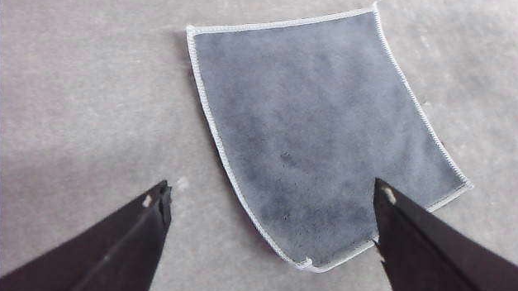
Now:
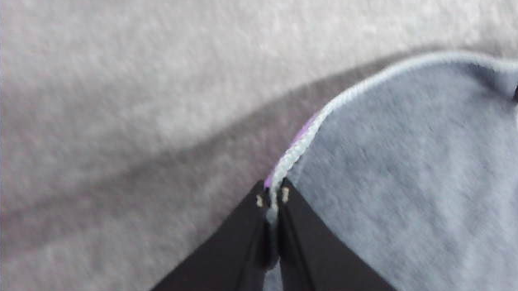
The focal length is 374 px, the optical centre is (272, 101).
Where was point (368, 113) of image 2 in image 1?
[275, 41]
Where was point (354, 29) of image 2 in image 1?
[268, 9]
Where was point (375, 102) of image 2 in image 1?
[280, 38]
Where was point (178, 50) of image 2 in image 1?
[182, 10]
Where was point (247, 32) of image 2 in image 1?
[212, 6]
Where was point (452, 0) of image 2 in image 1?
[335, 0]
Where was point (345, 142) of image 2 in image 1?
[262, 50]
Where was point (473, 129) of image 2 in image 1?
[350, 57]
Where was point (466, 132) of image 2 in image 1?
[343, 58]
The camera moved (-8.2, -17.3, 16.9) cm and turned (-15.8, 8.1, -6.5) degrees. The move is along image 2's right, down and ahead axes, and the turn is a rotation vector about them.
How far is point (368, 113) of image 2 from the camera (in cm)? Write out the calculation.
Same point in image 1: (275, 41)
Lens distortion: small
Without the rotation = (275, 41) rotated by (15.8, -8.1, 6.5) degrees = (233, -76)
Disparity in y = -76 - 113 = -189 px
Pixels from centre = -76 - 101 = -177 px
Depth = (focal length * move down - pixels from centre * move ahead) / disparity = (374 * (-17.3) - (-177) * 16.9) / (-189) = (-6470.2 - (-2991.3)) / (-189) = -3478.9 / (-189) = 18.4 cm
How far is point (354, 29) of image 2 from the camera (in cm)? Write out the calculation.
Same point in image 1: (268, 9)
Lens distortion: small
Without the rotation = (268, 9) rotated by (15.8, -8.1, 6.5) degrees = (229, -116)
Disparity in y = -116 - 29 = -145 px
Pixels from centre = -116 - 101 = -217 px
Depth = (focal length * move down - pixels from centre * move ahead) / disparity = (374 * (-17.3) - (-217) * 16.9) / (-145) = (-6470.2 - (-3667.3)) / (-145) = -2802.9 / (-145) = 19.3 cm
